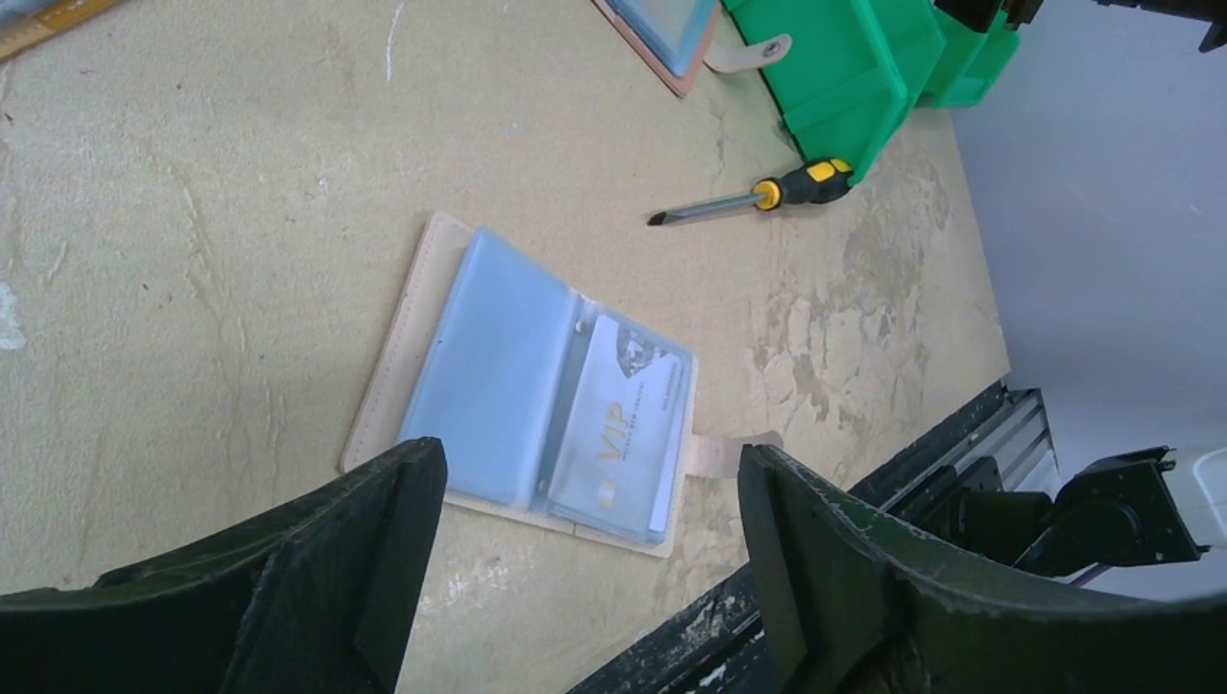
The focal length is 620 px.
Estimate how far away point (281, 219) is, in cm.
20.7
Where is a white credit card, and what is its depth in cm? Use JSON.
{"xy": [620, 447], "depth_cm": 27.6}
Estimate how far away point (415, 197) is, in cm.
24.1
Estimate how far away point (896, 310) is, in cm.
50.9
